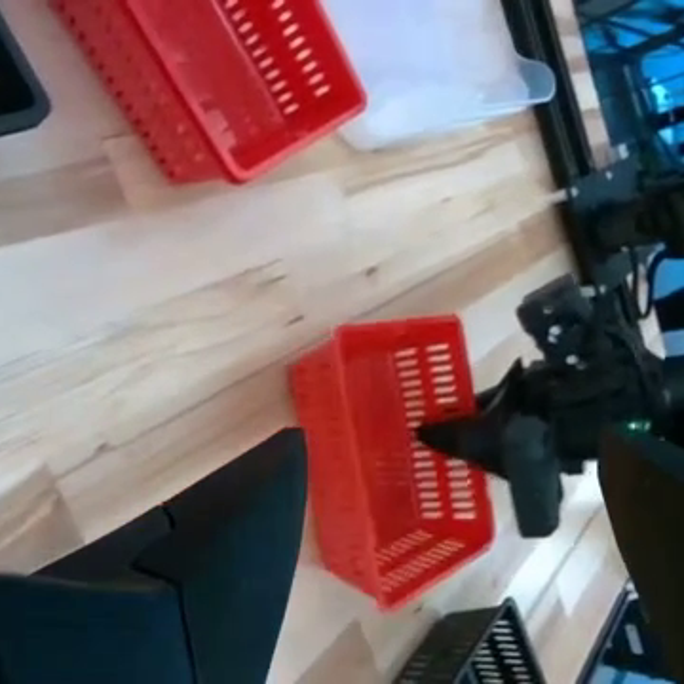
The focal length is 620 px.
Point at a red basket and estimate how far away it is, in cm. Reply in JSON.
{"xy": [401, 510], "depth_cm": 41.5}
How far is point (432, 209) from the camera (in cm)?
49.3
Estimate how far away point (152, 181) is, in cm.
31.5
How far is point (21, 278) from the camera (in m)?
0.263
